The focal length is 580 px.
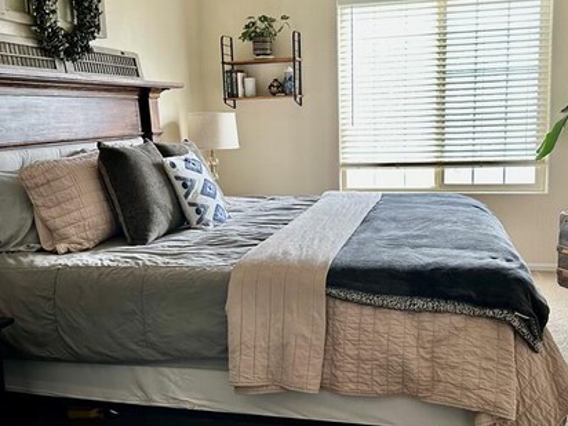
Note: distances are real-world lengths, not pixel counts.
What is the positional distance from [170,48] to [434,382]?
334cm

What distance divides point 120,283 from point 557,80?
352 centimetres

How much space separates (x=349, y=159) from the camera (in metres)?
4.62

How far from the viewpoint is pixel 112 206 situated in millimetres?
2581

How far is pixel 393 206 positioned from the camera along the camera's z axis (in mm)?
3063

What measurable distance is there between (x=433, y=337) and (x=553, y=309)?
2144 mm

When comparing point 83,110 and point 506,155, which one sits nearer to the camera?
point 83,110

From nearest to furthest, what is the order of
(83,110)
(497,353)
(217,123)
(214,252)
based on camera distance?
(497,353) → (214,252) → (83,110) → (217,123)

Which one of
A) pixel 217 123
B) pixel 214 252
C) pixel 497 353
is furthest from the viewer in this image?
pixel 217 123

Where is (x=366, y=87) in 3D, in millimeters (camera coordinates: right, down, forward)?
(635, -971, 4487)

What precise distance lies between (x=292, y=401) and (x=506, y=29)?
3.31 m

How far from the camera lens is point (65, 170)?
8.15 ft

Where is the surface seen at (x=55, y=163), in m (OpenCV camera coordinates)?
(-0.97, -0.21, 2.50)

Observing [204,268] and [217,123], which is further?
[217,123]

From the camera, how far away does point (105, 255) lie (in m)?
2.29

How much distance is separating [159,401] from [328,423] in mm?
621

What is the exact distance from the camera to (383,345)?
1.85 metres

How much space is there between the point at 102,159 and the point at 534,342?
1.85 meters

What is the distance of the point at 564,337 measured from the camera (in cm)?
316

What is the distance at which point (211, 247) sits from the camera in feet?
7.74

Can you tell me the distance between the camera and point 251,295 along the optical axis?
194cm

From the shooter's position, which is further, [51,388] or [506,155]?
[506,155]

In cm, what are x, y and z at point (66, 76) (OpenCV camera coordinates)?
(-107, -67, 288)
